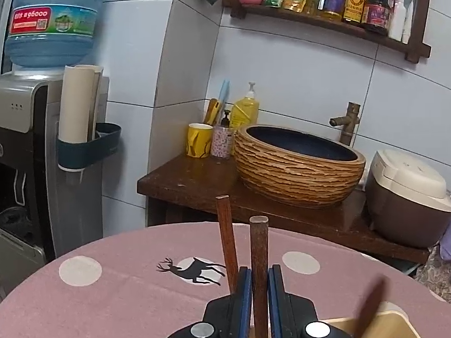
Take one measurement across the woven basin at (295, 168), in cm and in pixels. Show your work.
Physical size ≈ 33.5 cm
Edges: (234, 153), (357, 182)
Size in pixels = √((357 - 234)² + (182 - 153)²) = 126 px
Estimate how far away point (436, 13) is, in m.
0.79
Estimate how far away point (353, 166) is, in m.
0.70
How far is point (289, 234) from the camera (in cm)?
61.1
